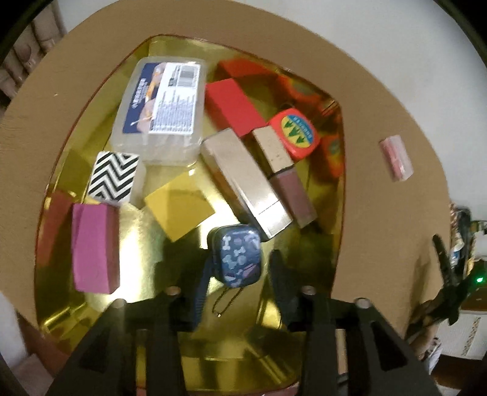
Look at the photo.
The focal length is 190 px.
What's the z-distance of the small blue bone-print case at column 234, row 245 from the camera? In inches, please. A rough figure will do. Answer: From the viewpoint of this photo, the small blue bone-print case at column 234, row 245 is 4 in away.
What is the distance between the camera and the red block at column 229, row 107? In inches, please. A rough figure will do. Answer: The red block at column 229, row 107 lies at roughly 5 in from the camera.
